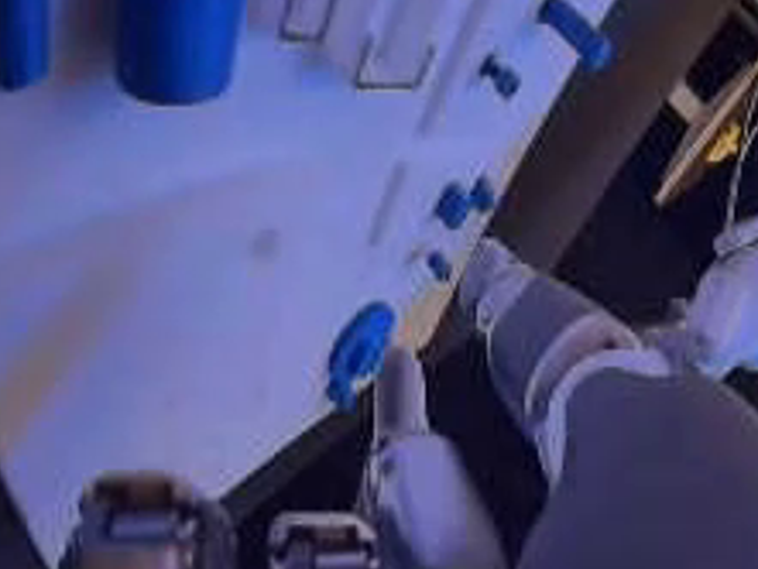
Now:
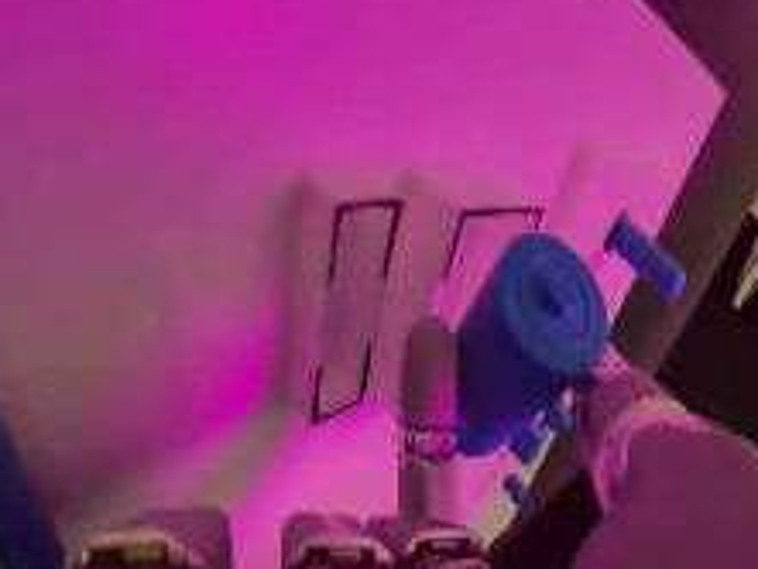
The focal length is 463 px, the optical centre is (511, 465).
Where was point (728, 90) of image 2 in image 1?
out of view
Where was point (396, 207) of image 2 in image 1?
out of view
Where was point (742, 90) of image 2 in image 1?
out of view
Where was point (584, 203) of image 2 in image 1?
out of view
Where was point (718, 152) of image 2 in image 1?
out of view
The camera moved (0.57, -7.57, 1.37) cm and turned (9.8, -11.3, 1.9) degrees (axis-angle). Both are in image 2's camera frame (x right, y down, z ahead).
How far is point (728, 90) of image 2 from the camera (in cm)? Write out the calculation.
Match in image 1: out of view, so can't triangulate
Depth ≈ 25.5 cm
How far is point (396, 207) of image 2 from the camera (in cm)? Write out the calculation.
Match in image 1: out of view, so can't triangulate
Depth ≈ 10.4 cm
